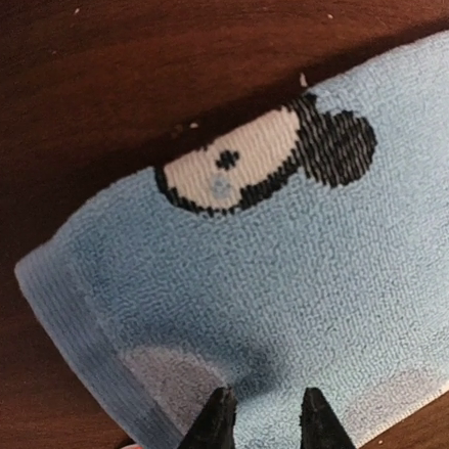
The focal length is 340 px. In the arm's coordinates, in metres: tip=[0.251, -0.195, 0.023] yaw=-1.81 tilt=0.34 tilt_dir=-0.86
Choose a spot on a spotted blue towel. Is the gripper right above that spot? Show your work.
Spotted blue towel: pixel (358, 243)
Where the gripper would land: (261, 389)
Gap right in the image ≈ 0.029 m
Gap up in the image ≈ 0.046 m
Image right, in the arm's axes = (cos(yaw), sin(yaw)) = (cos(-1.81), sin(-1.81)) = (-0.237, -0.972)
Image up, in the arm's axes = (-sin(yaw), cos(yaw)) = (0.972, -0.237)
Move = gap right · image right + gap up · image up = 0.029 · (-0.237, -0.972) + 0.046 · (0.972, -0.237) = (0.038, -0.039) m
Target = tip + move = (0.251, -0.195) + (0.038, -0.039) = (0.289, -0.234) m
Length of the move = √(0.038² + (-0.039)²) = 0.054 m
Lined up (within 0.02 m)? 0.054 ≥ 0.02, so no
